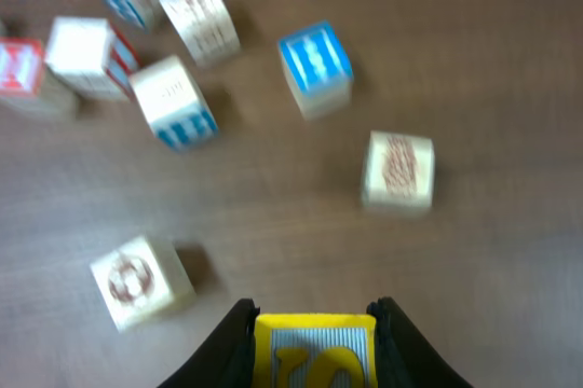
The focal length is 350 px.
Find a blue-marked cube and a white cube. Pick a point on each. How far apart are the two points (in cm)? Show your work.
Blue-marked cube: at (172, 101), depth: about 18.0 cm
White cube: at (93, 63), depth: about 18.7 cm
Difference across the image: about 5.1 cm
Depth difference = 18.7 - 18.0 = 0.7 cm
Total distance = sqrt(difference across the image^2 + depth difference^2) = sqrt(5.1^2 + 0.7^2) = 5.1 cm
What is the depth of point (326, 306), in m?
0.183
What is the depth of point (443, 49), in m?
0.217
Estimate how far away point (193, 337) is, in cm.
18.1
